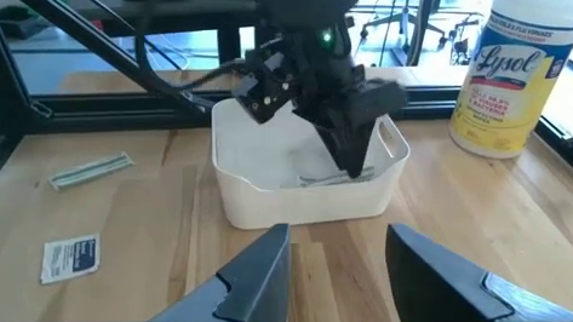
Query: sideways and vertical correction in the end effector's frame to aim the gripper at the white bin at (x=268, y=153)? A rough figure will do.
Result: 6 cm to the left / 10 cm down
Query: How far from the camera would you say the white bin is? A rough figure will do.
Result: 50 cm
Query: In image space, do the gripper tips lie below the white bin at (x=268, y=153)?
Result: yes
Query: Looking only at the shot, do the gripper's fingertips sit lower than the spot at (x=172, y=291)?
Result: no
